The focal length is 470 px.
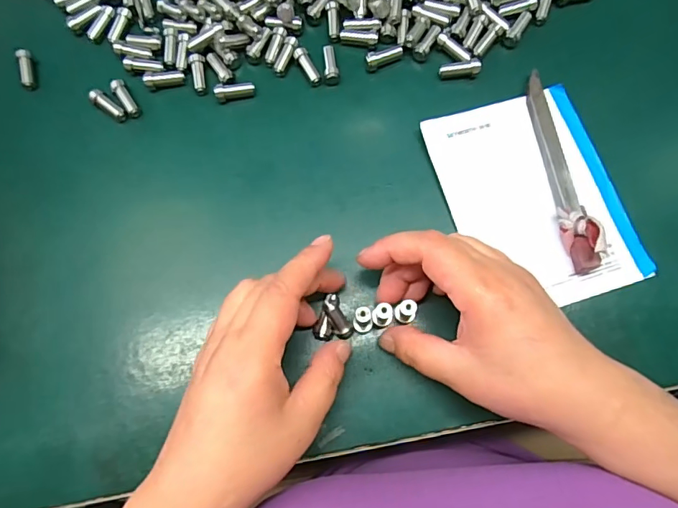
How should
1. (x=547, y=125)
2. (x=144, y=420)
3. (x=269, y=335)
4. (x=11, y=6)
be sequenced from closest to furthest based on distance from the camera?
(x=269, y=335) → (x=144, y=420) → (x=547, y=125) → (x=11, y=6)

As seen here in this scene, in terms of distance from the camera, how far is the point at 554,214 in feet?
0.98

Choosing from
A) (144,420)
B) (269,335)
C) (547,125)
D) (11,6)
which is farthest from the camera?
(11,6)

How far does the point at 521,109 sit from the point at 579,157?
0.05 metres

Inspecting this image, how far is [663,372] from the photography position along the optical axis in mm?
276

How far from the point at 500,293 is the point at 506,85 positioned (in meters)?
0.18

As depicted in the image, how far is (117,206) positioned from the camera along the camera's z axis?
311mm

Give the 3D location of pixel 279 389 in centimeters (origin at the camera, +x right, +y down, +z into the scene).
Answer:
(-2.9, 6.6, 22.8)

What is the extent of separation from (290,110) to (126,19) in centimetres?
13.7

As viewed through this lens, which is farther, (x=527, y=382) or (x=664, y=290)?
(x=664, y=290)

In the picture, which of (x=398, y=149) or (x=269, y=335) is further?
(x=398, y=149)

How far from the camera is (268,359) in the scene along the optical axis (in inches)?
8.75

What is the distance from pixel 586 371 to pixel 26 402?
31.1cm

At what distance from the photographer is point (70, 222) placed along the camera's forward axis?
0.31m

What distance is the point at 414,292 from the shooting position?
0.909ft

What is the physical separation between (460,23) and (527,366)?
9.41 inches

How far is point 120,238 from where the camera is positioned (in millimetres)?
307

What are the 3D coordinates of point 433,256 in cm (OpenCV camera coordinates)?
(4.7, 0.1, 23.6)

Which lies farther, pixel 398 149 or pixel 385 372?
pixel 398 149

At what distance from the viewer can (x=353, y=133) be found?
318 mm

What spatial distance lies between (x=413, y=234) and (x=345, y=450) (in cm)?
13.0

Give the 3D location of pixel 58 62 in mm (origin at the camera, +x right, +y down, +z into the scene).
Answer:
(-200, -136, 338)

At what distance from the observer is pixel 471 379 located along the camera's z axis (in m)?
0.23
